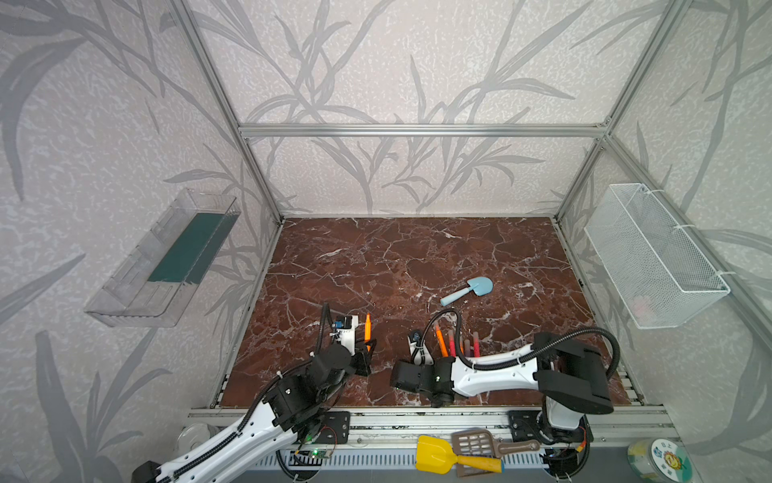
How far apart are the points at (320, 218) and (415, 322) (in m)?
0.606
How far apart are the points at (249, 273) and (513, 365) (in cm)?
95.2
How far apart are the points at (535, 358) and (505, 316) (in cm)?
50.6
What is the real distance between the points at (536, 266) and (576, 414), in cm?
59.4
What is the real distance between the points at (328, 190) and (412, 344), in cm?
71.2
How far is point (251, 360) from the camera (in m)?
0.868
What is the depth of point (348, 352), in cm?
61.1
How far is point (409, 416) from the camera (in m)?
0.782
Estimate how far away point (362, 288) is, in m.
1.021
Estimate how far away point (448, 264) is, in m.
1.094
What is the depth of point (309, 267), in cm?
107.8
